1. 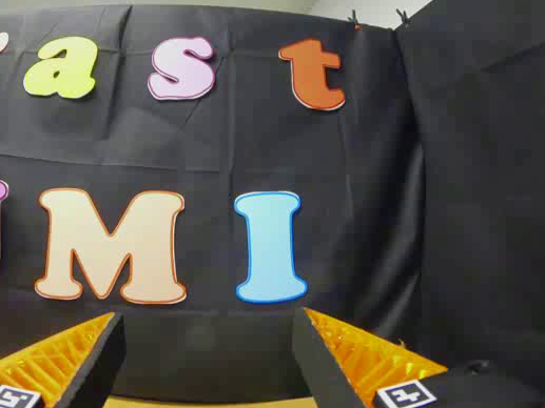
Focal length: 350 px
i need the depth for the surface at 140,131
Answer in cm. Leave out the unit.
83.1
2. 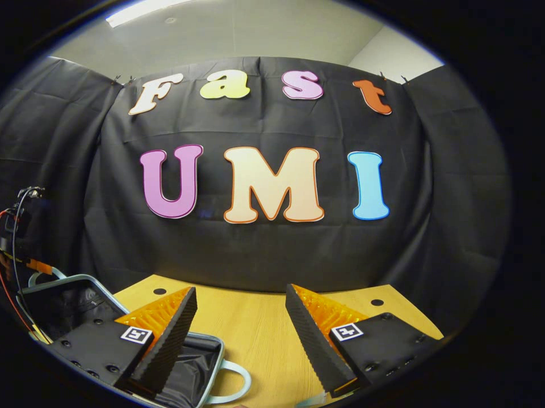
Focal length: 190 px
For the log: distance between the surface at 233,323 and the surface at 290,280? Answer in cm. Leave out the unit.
29.9
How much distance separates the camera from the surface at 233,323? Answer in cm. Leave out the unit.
44.5
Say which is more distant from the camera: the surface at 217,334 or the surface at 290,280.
surface at 290,280
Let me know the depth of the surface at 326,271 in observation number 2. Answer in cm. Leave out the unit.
67.4
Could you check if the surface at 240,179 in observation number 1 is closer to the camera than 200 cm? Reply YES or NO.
YES.
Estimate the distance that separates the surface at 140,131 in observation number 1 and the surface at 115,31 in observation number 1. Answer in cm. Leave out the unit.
43.9
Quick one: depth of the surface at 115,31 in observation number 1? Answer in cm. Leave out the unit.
86.8
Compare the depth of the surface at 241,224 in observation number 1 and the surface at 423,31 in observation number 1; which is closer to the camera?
surface at 241,224 in observation number 1
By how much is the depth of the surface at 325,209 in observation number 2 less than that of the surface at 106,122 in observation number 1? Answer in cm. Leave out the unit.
13.2
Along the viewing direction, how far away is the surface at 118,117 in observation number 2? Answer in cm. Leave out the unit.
64.7
